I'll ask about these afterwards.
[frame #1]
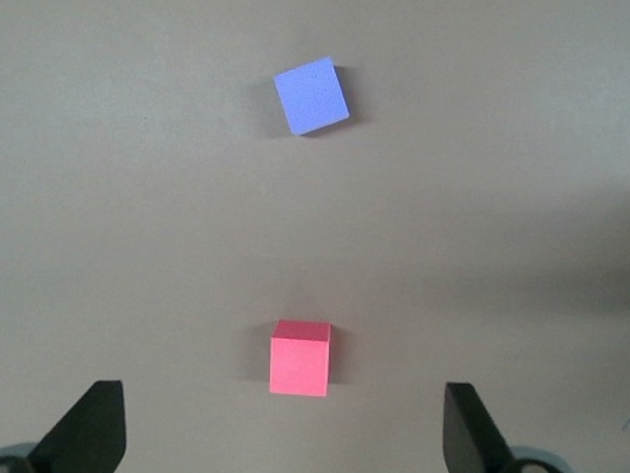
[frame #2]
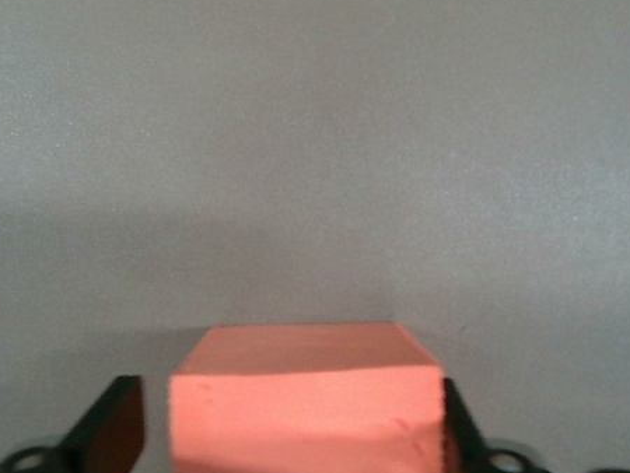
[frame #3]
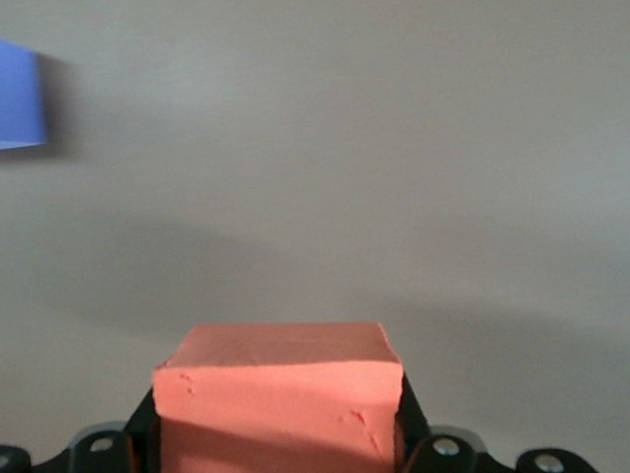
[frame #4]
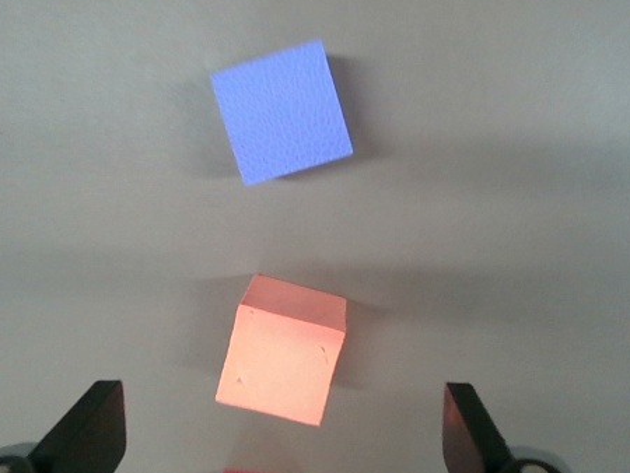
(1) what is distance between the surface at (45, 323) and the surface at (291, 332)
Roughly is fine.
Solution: 0.19 m
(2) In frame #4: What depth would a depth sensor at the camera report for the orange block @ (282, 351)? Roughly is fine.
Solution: 0.30 m
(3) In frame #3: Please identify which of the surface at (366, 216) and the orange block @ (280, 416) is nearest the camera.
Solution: the orange block @ (280, 416)
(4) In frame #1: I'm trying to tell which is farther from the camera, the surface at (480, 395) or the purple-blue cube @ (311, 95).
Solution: the surface at (480, 395)
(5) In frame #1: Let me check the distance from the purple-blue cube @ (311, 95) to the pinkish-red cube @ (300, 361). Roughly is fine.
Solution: 0.28 m
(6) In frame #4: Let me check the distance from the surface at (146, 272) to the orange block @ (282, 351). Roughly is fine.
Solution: 0.12 m
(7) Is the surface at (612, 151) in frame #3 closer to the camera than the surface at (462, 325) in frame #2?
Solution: nope
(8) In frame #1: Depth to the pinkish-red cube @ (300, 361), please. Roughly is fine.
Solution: 0.58 m
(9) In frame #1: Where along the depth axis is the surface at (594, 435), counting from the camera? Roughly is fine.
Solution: 0.64 m
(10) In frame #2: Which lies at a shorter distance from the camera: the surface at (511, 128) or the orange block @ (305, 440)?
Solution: the orange block @ (305, 440)
